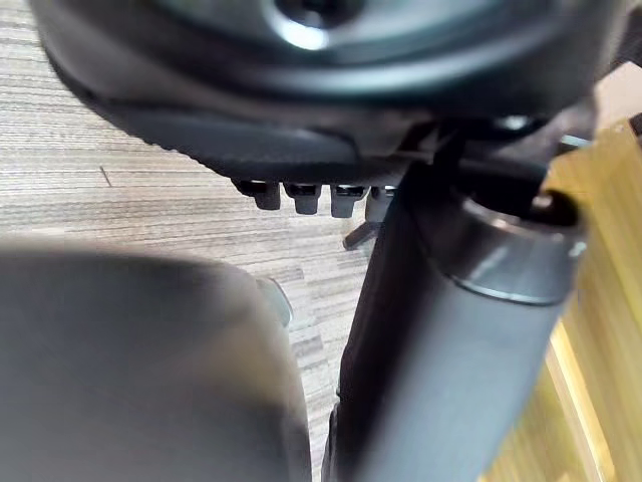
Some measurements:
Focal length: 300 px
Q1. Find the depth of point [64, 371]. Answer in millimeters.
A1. approximately 84 mm

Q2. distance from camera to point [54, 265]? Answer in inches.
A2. approximately 5 in

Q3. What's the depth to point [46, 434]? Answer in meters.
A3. approximately 0.07 m

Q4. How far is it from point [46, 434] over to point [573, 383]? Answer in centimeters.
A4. approximately 40 cm

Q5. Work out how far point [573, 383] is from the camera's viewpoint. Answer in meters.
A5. approximately 0.30 m

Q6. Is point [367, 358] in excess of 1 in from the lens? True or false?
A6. true

